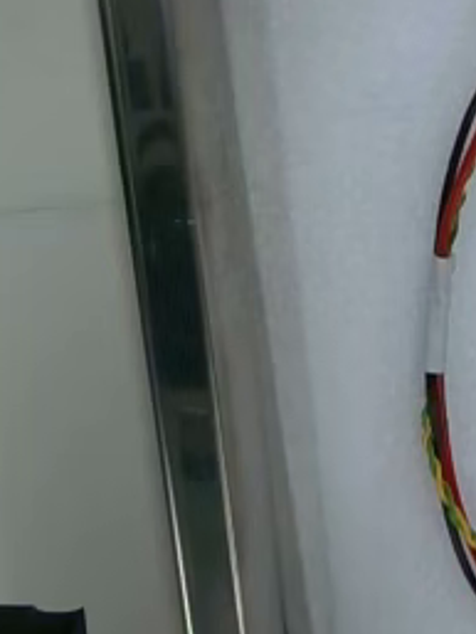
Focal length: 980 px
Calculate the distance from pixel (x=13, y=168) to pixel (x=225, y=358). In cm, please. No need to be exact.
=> 6cm
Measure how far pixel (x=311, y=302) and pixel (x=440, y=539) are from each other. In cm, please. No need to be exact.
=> 6cm
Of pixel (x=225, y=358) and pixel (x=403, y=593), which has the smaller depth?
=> pixel (x=225, y=358)
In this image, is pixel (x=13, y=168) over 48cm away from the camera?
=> no
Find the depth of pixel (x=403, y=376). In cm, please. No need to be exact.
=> 20cm
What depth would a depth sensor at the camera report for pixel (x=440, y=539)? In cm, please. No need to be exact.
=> 21cm
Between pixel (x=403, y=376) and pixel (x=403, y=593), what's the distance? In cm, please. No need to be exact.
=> 5cm
